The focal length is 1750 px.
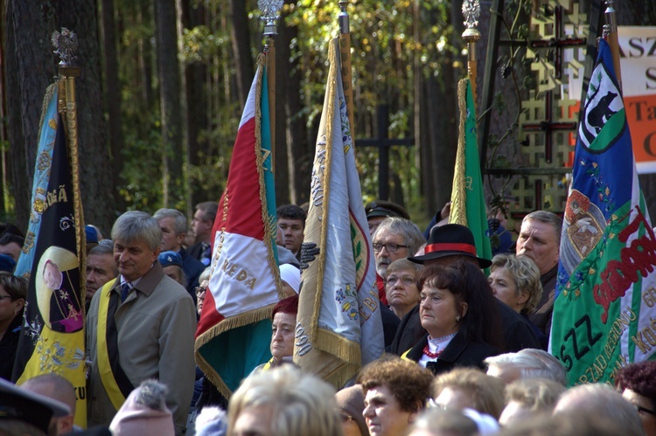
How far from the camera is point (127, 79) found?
5781cm

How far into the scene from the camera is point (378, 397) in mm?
7527

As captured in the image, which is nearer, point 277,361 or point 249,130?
point 277,361

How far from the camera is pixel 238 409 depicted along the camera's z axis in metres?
5.21

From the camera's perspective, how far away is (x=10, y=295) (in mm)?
11578

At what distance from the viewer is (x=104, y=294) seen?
1095cm

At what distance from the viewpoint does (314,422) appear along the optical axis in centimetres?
499

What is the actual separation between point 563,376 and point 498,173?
296 inches

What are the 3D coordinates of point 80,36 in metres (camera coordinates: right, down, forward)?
(-2.49, -1.82, 17.56)

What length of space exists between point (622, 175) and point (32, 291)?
371 cm

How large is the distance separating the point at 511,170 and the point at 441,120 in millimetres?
21389

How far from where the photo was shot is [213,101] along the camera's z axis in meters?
64.9

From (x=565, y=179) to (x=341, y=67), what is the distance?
366 cm

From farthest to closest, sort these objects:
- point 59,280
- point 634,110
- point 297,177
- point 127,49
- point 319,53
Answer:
point 127,49 → point 319,53 → point 297,177 → point 634,110 → point 59,280

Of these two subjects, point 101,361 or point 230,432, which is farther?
point 101,361

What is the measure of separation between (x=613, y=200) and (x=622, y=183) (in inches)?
4.7

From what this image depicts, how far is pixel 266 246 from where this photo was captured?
11695 mm

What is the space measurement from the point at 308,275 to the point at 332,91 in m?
1.45

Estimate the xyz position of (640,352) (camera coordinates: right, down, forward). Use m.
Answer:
(1.77, 0.76, 9.91)

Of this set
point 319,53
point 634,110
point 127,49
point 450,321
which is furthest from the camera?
point 127,49

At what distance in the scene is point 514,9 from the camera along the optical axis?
52.2ft

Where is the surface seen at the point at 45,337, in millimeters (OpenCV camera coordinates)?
(-1727, 734, 10727)

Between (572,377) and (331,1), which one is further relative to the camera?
(331,1)
